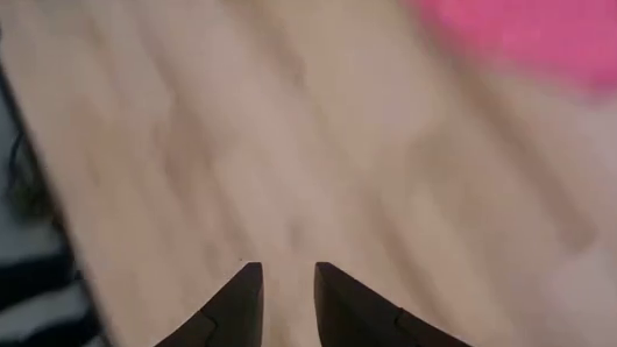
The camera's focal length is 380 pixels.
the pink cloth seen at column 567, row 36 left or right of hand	Right.
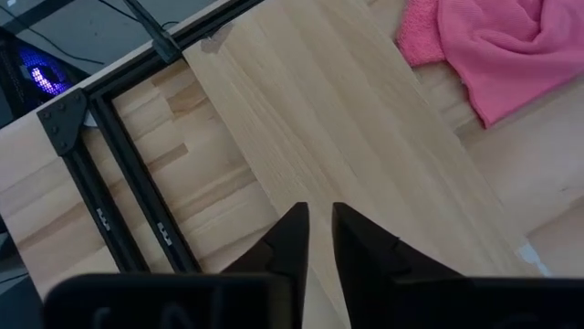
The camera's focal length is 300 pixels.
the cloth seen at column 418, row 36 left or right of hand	Right.
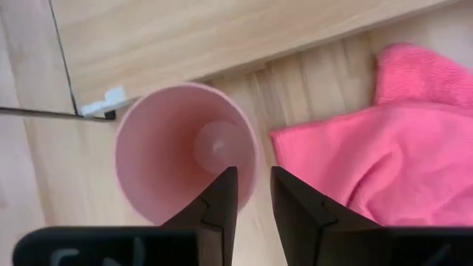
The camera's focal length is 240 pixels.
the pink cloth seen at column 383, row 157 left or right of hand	Right.
